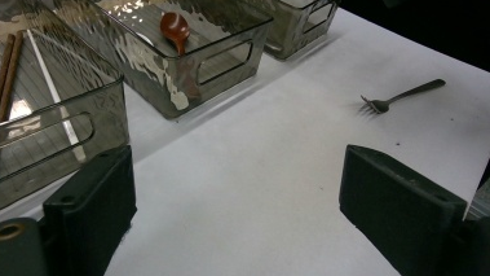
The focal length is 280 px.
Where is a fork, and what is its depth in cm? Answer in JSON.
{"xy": [378, 105], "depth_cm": 35.5}
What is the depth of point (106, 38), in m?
0.309
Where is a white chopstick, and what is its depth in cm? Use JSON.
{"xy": [78, 150], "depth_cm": 22.9}
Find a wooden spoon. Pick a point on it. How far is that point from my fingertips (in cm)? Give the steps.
Where the fingertips would meet: at (239, 160), depth ≈ 11.4 cm
Wooden spoon: at (175, 27), depth ≈ 38.1 cm
Ahead = object depth − fingertip depth = 38.1 − 11.4 = 26.7 cm
Right of the fingertips ≈ -6.5 cm
Down from the fingertips ≈ -16.2 cm
Total distance = √(ahead² + right² + down²) = √(26.7² + (-6.5)² + (-16.2)²) = 31.9 cm
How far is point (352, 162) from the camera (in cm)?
9.1
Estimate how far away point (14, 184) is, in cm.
20.6
